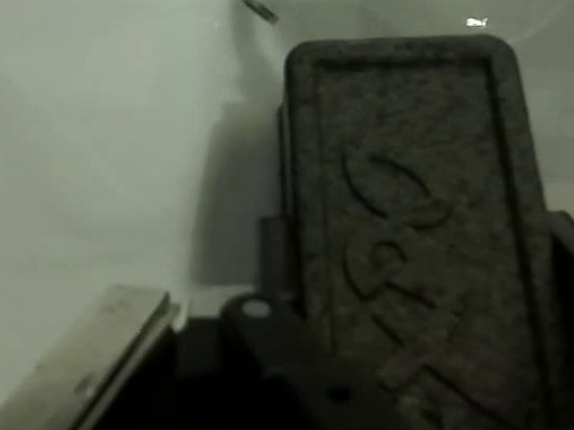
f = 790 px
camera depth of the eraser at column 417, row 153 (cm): 15.9
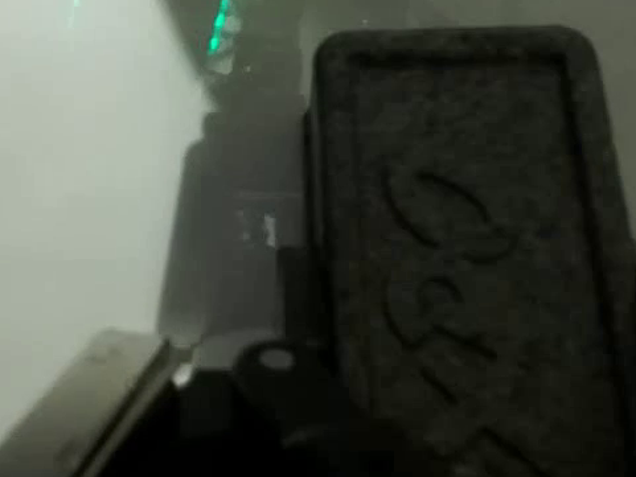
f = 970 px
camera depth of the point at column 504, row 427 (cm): 14.3
